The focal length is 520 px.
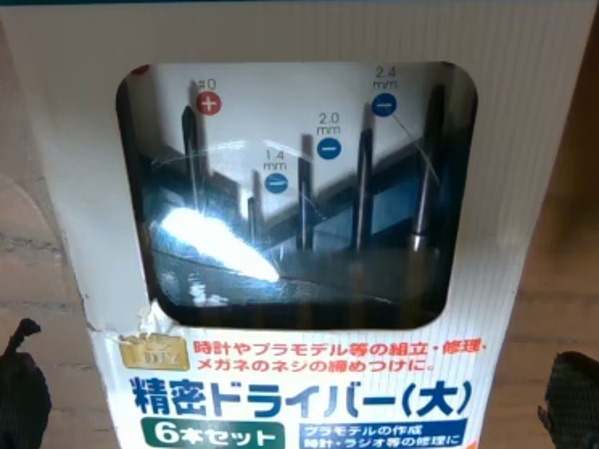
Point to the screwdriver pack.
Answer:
(297,63)

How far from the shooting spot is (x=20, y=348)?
123 mm

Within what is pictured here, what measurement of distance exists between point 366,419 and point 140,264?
53mm

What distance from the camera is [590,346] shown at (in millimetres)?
125

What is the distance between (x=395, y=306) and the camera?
0.298ft

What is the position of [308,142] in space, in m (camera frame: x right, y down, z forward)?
(0.001, -0.014, 0.086)

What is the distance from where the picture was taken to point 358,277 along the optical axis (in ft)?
0.297

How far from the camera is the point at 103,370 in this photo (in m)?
0.096

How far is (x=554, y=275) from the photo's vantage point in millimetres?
114

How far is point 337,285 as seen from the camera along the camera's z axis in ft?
0.297

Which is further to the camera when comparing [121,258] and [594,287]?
[594,287]

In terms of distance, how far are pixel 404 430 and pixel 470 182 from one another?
0.054 meters

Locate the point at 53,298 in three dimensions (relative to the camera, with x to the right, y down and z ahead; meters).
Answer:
(-0.054, 0.016, 0.115)

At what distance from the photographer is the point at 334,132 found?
8.5 cm

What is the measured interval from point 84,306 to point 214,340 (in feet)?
0.075

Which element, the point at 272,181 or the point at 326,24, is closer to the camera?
the point at 326,24

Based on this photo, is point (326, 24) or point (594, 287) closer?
point (326, 24)
